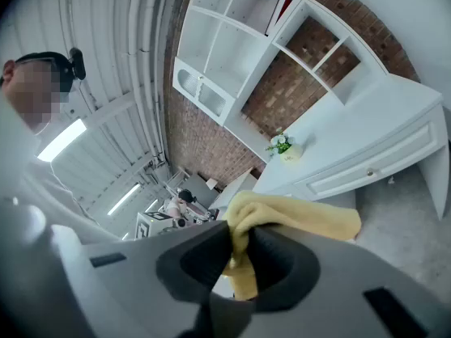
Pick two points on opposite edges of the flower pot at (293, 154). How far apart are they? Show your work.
Physical span ≈ 12.7 cm
Opposite edges: (282, 161), (301, 147)
Span in the image = √((301 − 282)² + (161 − 147)²) = 24 px
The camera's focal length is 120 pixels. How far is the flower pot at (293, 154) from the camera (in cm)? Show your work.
Distance = focal length × physical span ÷ span in the image = 120 × 12.7 ÷ 24 = 63.5 cm
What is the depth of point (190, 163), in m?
2.868
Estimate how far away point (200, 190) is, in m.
2.703
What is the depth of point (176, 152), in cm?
293.6
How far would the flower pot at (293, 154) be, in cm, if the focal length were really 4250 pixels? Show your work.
Distance = focal length × physical span ÷ span in the image = 4250 × 12.7 ÷ 24 = 2249.0 cm
